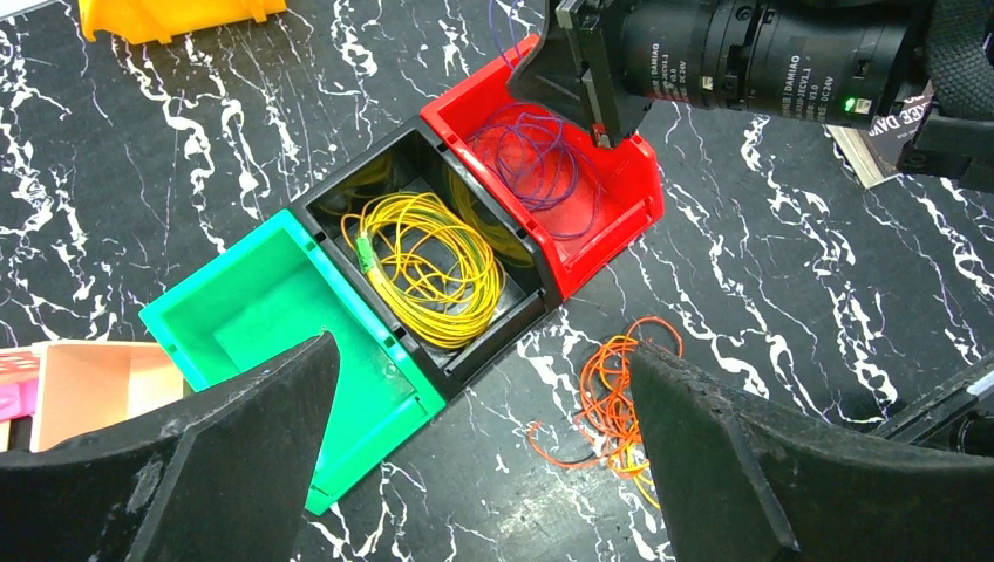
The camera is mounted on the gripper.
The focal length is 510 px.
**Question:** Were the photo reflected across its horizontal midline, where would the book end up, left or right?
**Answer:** right

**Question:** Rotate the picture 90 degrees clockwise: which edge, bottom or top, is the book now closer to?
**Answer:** bottom

